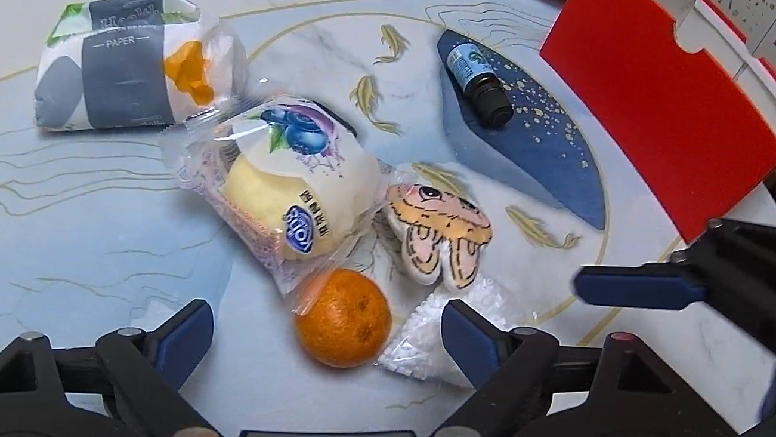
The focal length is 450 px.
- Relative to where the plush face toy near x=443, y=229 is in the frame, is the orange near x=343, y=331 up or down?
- down
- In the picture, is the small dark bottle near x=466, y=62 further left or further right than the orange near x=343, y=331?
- right
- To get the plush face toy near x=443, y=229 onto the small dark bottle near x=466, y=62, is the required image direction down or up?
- up
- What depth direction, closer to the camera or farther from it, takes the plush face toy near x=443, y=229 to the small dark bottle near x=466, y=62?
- farther
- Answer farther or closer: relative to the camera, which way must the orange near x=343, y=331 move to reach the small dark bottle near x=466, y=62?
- farther
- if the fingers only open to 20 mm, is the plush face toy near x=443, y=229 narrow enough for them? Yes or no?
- no
